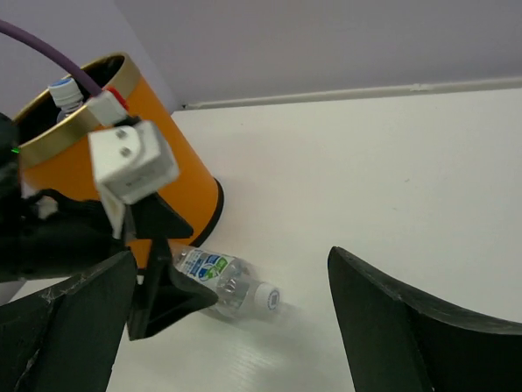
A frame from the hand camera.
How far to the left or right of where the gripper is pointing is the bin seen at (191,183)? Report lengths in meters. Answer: Roughly 0.071 meters to the left.
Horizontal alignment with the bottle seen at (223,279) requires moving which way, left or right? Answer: That's left.
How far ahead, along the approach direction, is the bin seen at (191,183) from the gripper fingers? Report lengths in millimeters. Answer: About 286 millimeters.
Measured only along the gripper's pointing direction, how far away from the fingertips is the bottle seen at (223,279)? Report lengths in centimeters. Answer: Around 11.9 centimeters forward.
